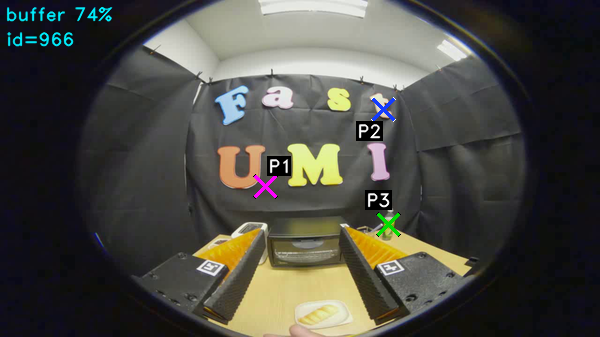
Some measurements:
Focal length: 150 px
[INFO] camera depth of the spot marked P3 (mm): 662
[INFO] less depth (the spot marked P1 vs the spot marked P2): spot marked P1
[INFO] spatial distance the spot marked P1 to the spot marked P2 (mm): 1164
